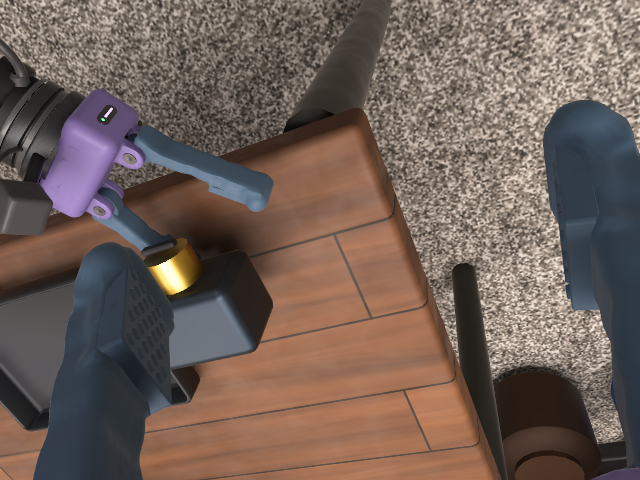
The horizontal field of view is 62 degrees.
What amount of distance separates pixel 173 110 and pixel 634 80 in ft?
3.210

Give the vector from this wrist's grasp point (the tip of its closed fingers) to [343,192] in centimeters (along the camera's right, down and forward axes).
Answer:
(1.3, -3.2, 27.2)

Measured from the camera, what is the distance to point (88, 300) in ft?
0.406

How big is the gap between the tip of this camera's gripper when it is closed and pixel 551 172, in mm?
51

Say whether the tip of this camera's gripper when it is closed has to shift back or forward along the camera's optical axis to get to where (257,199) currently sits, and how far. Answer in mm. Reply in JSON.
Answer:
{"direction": "forward", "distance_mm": 222}

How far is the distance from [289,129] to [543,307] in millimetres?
1123

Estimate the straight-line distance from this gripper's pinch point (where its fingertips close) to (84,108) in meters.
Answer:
0.264

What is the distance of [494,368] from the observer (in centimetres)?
149.1

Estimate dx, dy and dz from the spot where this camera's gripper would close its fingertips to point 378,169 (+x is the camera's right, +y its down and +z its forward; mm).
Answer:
(40, -49, 271)

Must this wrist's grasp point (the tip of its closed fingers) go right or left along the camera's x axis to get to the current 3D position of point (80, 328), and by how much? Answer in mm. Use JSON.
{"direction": "left", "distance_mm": 57}

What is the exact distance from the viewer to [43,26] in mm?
1185

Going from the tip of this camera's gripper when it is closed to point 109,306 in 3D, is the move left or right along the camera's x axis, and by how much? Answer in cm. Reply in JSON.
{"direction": "left", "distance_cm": 5.1}

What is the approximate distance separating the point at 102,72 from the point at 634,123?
1.157 metres

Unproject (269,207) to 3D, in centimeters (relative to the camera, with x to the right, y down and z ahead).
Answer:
(-4.0, -2.6, 42.5)

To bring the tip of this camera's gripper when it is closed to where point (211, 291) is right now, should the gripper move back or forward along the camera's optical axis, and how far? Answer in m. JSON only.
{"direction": "forward", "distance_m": 0.225}

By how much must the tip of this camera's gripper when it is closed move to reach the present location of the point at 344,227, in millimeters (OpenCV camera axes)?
(15, -6, 288)

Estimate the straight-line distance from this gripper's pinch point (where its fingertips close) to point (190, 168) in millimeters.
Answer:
240

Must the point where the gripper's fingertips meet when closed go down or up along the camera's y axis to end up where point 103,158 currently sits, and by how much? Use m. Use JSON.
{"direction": "up", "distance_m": 0.048}

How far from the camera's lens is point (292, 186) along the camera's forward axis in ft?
1.353

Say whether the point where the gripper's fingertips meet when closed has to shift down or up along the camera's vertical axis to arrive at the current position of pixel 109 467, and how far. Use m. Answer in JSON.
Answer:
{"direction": "down", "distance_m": 0.042}
